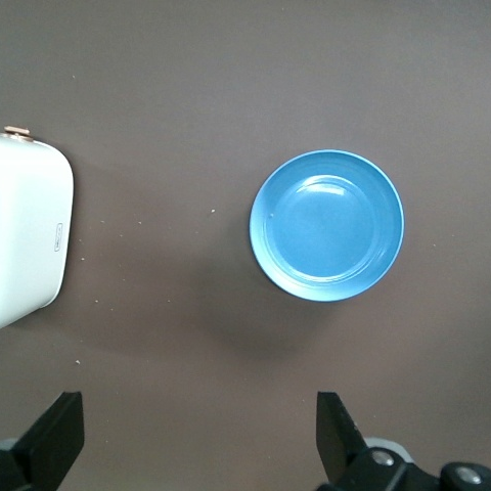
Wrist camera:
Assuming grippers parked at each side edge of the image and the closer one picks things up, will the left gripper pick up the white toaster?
Yes.

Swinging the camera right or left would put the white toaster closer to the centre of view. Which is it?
Left.

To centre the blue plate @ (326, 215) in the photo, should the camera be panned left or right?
Right.

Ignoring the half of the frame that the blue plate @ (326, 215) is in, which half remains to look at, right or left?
Left.

